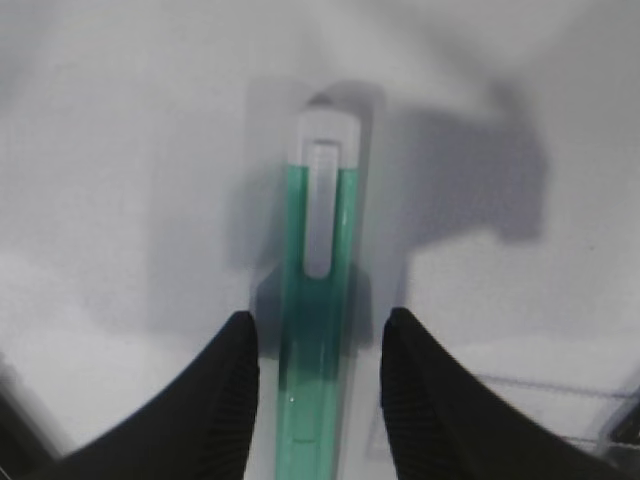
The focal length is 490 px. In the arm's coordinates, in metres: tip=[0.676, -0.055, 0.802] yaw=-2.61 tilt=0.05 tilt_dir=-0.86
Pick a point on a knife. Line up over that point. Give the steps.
Knife: at (315, 331)
Where the gripper would land: (317, 324)
Error right in the picture ≈ -0.001 m
Error up in the picture ≈ 0.002 m
Picture right, in the arm's axes = (cos(yaw), sin(yaw)) = (cos(-2.61), sin(-2.61)) = (-0.862, -0.507)
Picture up, in the arm's axes = (-sin(yaw), cos(yaw)) = (0.507, -0.862)
Move = error right × picture right + error up × picture up = -0.001 × (-0.862, -0.507) + 0.002 × (0.507, -0.862) = (0.002, -0.001) m
Goal = tip + move = (0.676, -0.055) + (0.002, -0.001) = (0.678, -0.056) m
Distance to move = √(0.002² + (-0.001)²) = 0.002 m
Lined up to begin with (within 0.02 m)? 0.002 < 0.02, so yes
